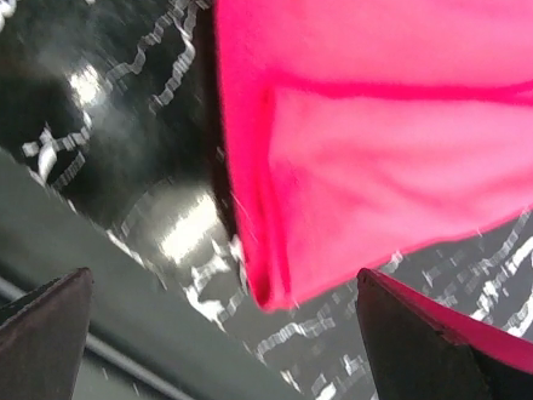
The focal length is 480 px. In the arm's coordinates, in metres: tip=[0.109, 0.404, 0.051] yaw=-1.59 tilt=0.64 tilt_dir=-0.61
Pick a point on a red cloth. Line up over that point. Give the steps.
Red cloth: pixel (413, 72)
Where the gripper would land: (181, 236)
Offset right in the picture: about 0.098 m
Offset up in the picture: about 0.059 m
Picture right, in the arm's axes = (cos(yaw), sin(yaw)) = (cos(-1.59), sin(-1.59)) = (-0.019, -1.000)
Picture up, in the arm's axes = (-sin(yaw), cos(yaw)) = (1.000, -0.019)
Move = offset right * picture right + offset up * picture up = 0.098 * (-0.019, -1.000) + 0.059 * (1.000, -0.019) = (0.057, -0.099) m
New position = tip + move = (0.109, 0.404) + (0.057, -0.099) = (0.166, 0.305) m
Distance to move = sqrt(0.057^2 + (-0.099)^2) = 0.114 m
Lined up already (within 0.02 m)? 0.114 >= 0.02, so no
